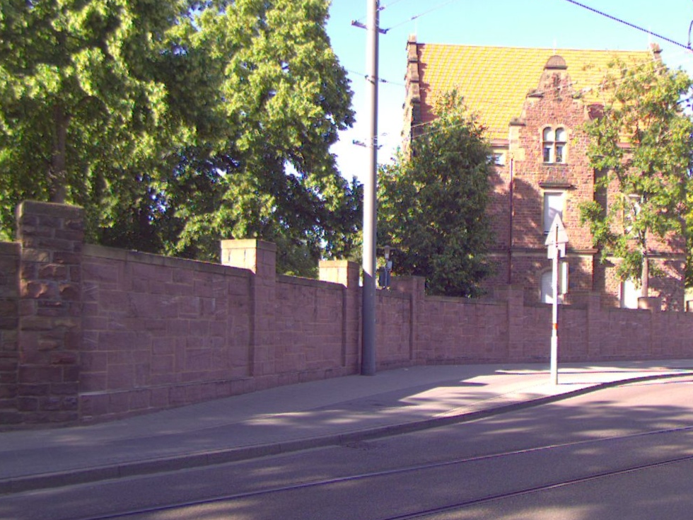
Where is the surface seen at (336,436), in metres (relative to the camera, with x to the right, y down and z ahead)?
(-0.13, 2.22, 8.97)

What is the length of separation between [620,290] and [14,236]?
4118 centimetres

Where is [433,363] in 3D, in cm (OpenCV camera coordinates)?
(254, 289, 2009)

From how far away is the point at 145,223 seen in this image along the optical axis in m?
38.1

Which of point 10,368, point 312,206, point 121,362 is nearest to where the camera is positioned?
point 10,368

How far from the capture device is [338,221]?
3503 cm

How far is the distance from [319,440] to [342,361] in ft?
25.3

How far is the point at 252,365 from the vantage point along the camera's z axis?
42.2 feet

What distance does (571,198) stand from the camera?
143 ft

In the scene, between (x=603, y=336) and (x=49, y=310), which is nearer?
(x=49, y=310)

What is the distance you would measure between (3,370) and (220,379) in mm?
3874

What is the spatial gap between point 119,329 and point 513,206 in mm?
36387

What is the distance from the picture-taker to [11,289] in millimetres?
8928

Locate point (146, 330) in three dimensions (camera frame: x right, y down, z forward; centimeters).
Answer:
(-297, 102, 1045)

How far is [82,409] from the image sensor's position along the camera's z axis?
30.0 feet

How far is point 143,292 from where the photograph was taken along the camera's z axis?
34.1 ft

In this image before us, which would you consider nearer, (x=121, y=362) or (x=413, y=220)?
(x=121, y=362)

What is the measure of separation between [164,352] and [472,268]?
17.8 m

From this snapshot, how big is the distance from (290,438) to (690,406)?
8076mm

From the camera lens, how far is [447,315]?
22.3 m

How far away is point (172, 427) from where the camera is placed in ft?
28.7

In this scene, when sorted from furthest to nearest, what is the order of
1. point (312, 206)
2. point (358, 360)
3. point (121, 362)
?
point (312, 206) > point (358, 360) > point (121, 362)

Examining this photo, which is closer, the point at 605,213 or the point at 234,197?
the point at 234,197
